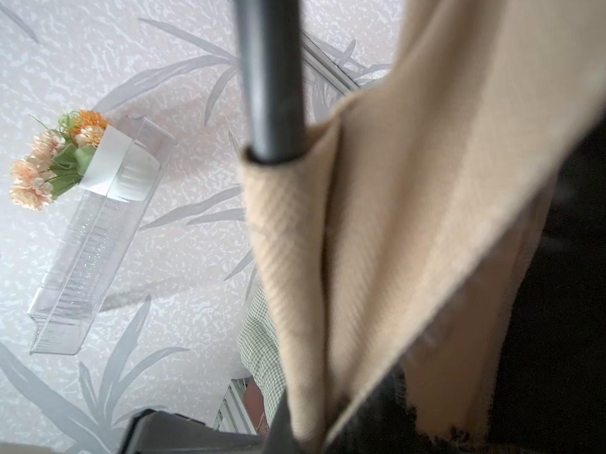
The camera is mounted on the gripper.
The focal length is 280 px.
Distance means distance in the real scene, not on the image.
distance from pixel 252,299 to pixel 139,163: 14.9 inches.
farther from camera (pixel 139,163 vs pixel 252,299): Pixel 252,299.
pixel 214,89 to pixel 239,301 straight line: 16.9 inches.
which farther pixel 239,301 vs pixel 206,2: Pixel 239,301.
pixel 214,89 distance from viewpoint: 22.7 inches.
